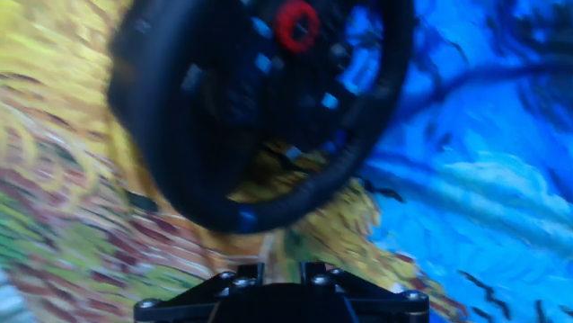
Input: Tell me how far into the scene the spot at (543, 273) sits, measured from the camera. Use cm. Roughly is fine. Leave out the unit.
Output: 52
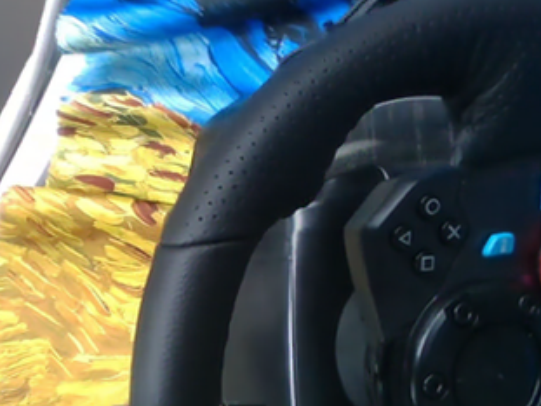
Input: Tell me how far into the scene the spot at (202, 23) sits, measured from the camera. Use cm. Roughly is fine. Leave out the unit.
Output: 51
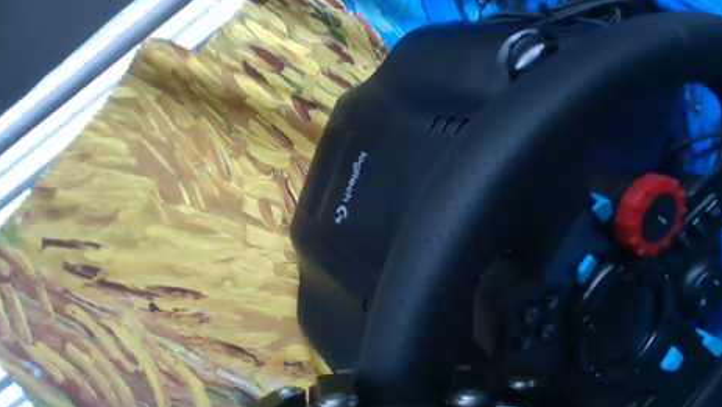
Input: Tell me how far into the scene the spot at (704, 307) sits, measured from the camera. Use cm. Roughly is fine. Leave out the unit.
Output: 34
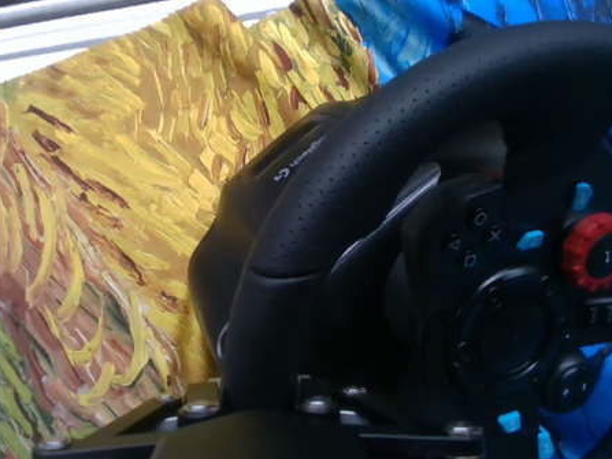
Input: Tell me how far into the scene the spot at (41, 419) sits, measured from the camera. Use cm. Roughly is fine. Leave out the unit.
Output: 47
